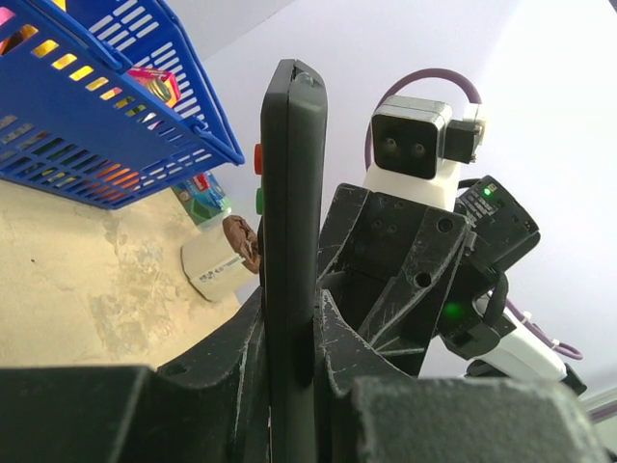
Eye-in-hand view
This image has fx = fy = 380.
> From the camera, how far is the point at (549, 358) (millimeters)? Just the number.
425
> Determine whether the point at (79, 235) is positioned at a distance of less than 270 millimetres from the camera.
nope
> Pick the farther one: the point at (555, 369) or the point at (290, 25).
point at (290, 25)
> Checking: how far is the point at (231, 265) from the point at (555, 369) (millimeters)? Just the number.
481
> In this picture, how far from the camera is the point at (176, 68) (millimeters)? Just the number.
586
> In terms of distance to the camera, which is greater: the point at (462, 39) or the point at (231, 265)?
point at (462, 39)
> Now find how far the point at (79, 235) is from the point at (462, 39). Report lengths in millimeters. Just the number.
771
